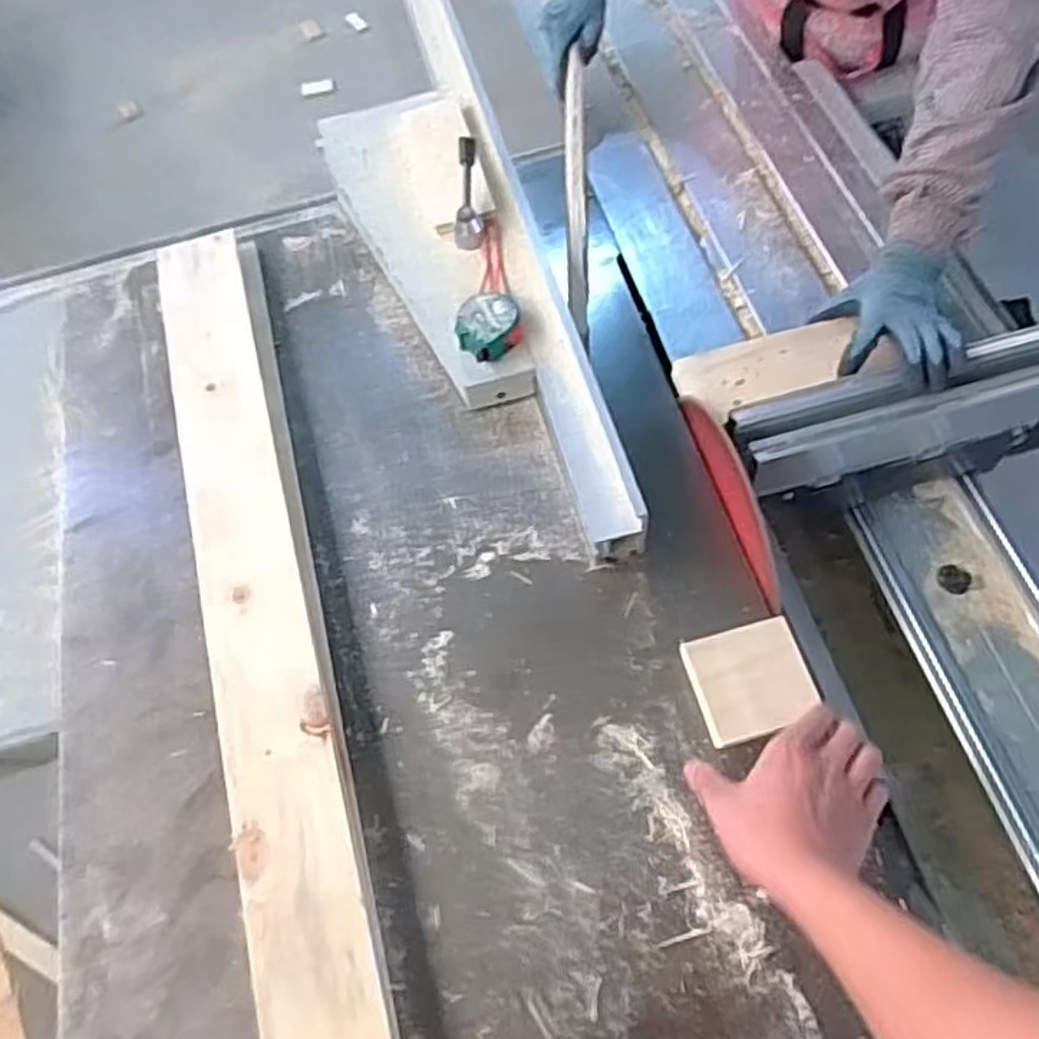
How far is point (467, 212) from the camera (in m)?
0.89
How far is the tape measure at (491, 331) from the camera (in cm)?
84.3
